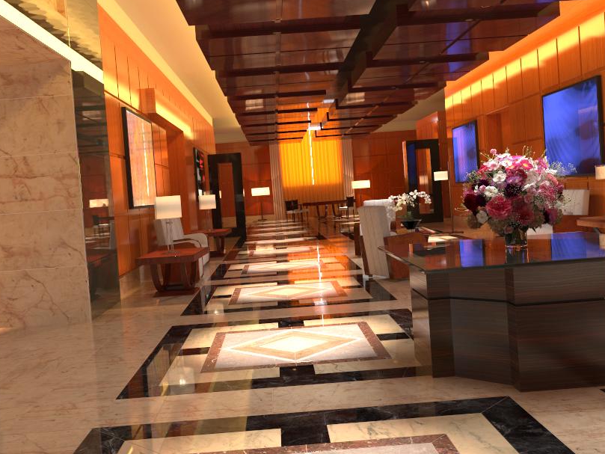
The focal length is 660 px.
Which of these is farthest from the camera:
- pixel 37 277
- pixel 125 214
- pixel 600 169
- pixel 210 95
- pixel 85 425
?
pixel 210 95

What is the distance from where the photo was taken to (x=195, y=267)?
29.5 ft

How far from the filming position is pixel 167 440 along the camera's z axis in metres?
3.36

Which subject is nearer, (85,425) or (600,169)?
(85,425)

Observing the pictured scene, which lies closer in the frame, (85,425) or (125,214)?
(85,425)

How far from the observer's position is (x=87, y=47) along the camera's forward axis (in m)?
7.52

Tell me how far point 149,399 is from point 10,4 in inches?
134

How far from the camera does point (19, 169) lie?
270 inches

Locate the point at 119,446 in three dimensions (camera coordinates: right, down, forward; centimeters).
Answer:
(-92, 110, 332)

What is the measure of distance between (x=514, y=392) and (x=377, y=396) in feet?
2.52

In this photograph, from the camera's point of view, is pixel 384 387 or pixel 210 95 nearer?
pixel 384 387

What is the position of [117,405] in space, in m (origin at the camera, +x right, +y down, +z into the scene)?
(-1.12, 1.08, 4.01)

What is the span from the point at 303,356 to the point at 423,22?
18.0 feet

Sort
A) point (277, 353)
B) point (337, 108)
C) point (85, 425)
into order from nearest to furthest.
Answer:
1. point (85, 425)
2. point (277, 353)
3. point (337, 108)

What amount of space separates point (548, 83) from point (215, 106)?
40.7 feet

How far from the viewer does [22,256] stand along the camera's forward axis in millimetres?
6903

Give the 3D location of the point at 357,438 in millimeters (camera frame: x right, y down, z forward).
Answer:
(263, 1021, 3228)

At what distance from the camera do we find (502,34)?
9.63 meters

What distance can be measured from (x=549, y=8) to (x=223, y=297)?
5.67 m

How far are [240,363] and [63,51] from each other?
3823mm

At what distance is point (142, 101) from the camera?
10.9 metres

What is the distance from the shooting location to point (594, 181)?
400 inches

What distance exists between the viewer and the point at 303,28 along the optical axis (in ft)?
28.3
